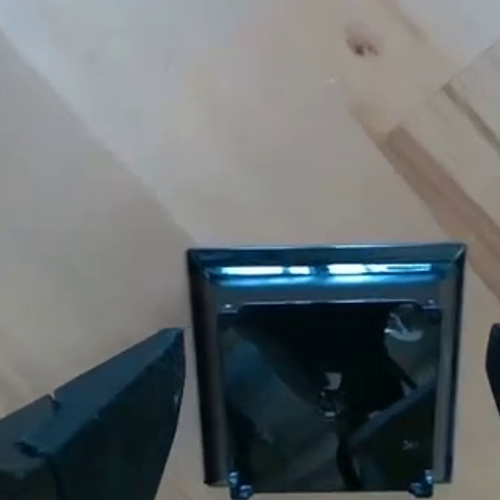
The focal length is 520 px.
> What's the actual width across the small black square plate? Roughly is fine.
around 0.06 m
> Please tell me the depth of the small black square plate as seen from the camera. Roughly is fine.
around 0.11 m
